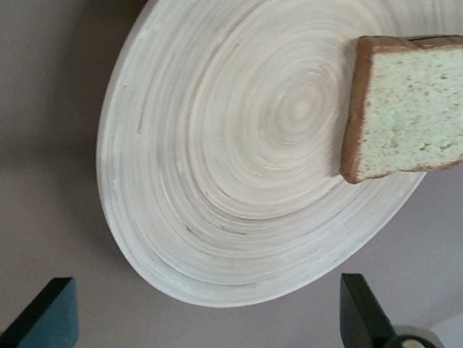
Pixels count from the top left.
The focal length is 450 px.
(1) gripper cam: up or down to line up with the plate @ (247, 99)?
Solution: Up
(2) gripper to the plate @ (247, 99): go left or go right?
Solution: Right
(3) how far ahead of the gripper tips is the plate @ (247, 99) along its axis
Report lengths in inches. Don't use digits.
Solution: Five inches
